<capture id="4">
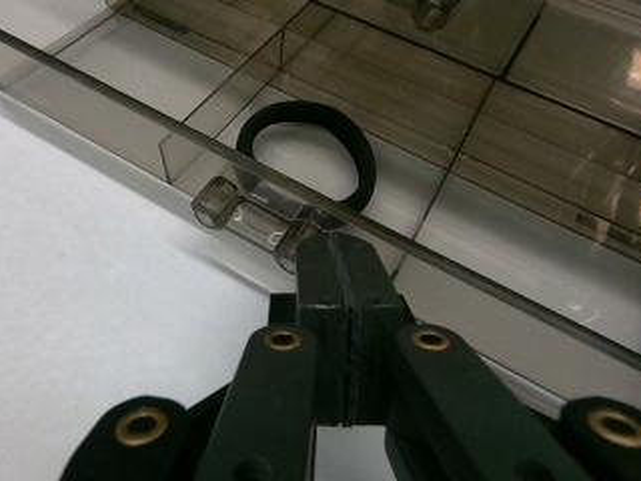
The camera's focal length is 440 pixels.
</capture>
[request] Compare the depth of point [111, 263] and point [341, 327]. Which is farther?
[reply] Point [111, 263].
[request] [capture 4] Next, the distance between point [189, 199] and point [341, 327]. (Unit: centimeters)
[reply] Roughly 8.1 centimetres.
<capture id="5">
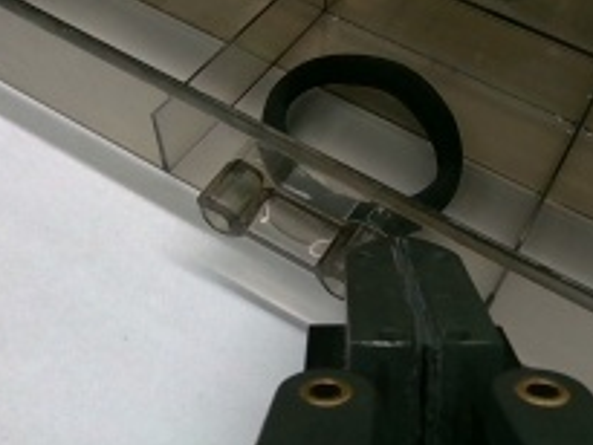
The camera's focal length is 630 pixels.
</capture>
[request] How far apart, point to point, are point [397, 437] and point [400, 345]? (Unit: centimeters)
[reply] Roughly 1.1 centimetres.
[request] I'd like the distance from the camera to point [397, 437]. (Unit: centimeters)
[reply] Roughly 7.1 centimetres.
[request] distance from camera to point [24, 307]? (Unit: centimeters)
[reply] Roughly 12.4 centimetres.
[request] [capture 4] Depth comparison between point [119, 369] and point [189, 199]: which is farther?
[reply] Point [189, 199].
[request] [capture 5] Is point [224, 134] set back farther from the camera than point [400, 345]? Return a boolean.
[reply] True
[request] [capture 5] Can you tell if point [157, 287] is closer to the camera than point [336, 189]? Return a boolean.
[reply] False
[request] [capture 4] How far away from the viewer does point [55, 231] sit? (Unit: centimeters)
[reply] Roughly 12.2 centimetres.
